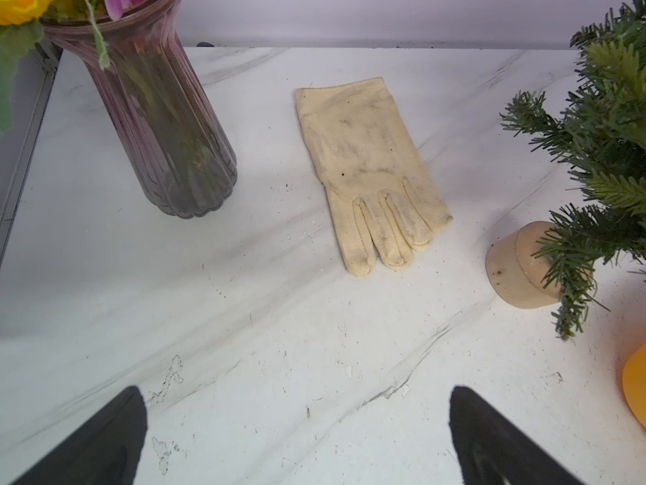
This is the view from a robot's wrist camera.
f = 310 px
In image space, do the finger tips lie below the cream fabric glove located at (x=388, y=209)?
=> yes
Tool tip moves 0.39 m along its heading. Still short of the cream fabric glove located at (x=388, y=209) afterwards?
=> no
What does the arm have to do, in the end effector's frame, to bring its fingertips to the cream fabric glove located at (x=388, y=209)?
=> right by 0.101 m; down by 0.051 m; forward by 0.265 m
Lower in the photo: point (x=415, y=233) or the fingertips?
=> the fingertips
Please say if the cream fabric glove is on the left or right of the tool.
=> right
